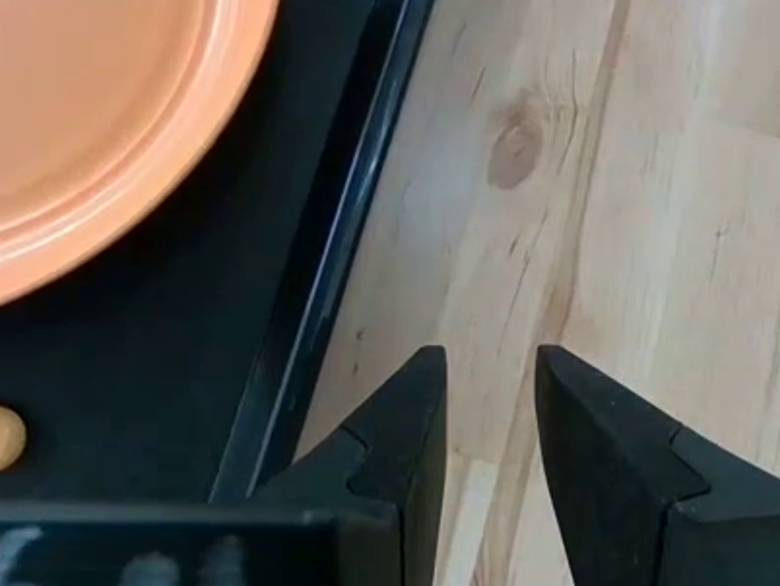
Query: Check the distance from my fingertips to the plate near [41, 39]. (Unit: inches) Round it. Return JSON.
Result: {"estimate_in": 8}
